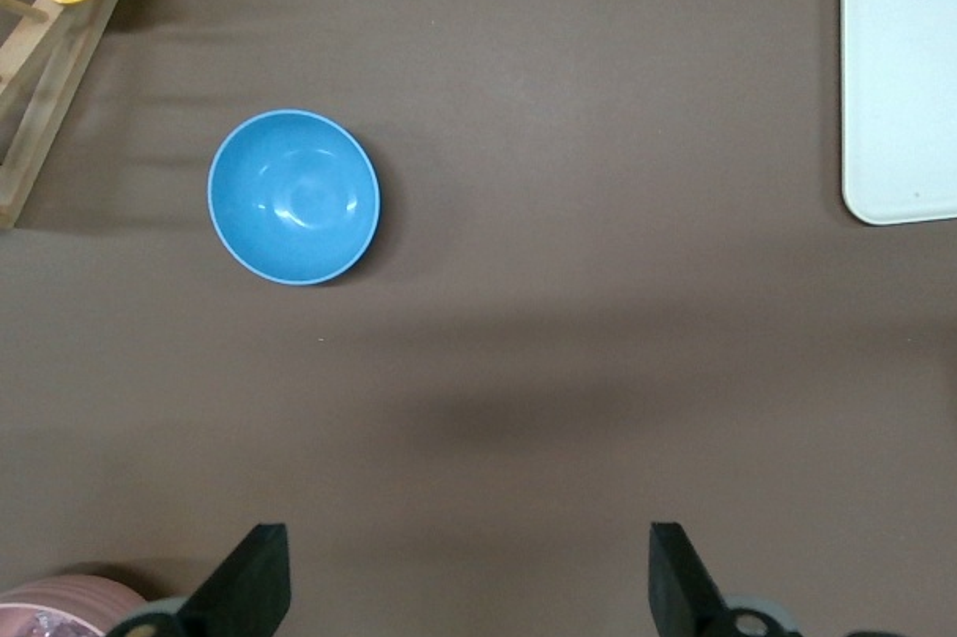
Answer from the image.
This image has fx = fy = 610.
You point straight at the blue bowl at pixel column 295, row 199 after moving 17 cm to the left and 12 cm up.
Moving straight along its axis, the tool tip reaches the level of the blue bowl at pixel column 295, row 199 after 36 cm.
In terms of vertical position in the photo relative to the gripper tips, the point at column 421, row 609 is further down.
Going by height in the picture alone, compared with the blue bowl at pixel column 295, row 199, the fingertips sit lower.
